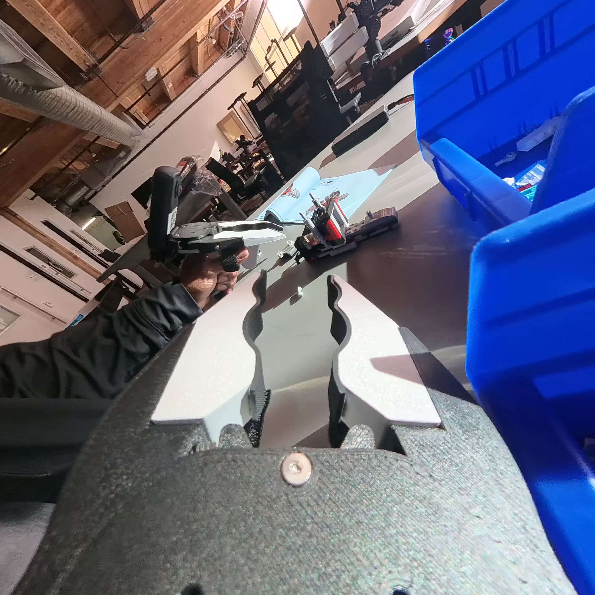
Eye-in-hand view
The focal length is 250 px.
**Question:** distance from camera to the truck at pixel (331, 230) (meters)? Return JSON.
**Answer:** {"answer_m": 0.268}

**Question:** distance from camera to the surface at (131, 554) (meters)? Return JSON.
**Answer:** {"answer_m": 0.040}

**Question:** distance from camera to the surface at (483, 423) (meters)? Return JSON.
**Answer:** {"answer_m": 0.064}

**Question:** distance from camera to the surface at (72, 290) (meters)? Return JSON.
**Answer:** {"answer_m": 4.770}

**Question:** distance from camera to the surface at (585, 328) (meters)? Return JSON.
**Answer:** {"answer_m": 0.069}

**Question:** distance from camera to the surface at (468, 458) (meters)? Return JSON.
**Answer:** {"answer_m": 0.057}

